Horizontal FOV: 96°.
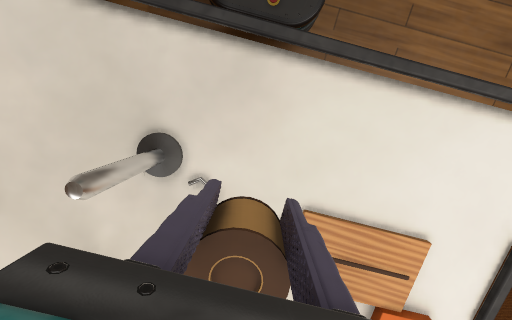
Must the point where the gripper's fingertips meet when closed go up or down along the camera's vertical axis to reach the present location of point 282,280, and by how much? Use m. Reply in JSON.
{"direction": "down", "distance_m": 0.042}

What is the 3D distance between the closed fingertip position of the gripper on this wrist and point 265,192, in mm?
185

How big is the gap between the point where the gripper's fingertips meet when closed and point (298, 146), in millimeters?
190

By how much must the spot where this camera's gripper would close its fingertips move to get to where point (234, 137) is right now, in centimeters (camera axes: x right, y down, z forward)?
(-3.0, -7.2, 16.6)

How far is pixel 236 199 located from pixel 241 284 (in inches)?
2.62

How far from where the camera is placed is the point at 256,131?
0.37 meters

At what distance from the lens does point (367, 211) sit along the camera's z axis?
1.281 ft

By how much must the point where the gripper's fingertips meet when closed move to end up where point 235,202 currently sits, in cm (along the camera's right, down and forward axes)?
(-1.3, -0.1, -1.1)

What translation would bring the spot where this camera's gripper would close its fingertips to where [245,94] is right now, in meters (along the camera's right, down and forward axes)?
(-0.012, -0.137, 0.152)

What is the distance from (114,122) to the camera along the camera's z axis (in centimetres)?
37.0

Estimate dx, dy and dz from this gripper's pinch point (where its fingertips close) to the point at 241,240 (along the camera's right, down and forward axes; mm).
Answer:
(-5, 14, -58)

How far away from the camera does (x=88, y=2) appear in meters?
0.34

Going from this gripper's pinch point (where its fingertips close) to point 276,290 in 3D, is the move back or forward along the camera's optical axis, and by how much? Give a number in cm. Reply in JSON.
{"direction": "back", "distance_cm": 5.1}

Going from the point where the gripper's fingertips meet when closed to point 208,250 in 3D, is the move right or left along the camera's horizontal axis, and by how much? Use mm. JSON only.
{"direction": "left", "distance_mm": 26}

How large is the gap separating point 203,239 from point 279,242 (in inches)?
2.06

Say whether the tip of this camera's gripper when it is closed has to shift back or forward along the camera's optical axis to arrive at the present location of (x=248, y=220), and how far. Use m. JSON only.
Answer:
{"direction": "back", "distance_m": 0.042}

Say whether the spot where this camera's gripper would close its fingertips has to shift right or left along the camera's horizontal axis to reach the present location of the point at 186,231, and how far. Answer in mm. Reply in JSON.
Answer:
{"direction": "left", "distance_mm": 30}

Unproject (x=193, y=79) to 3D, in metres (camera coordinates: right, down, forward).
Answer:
(-0.095, -0.123, 0.355)

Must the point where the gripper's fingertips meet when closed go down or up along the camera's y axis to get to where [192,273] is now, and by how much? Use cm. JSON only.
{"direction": "down", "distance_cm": 3.8}

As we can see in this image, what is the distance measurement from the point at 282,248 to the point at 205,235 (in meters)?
0.05
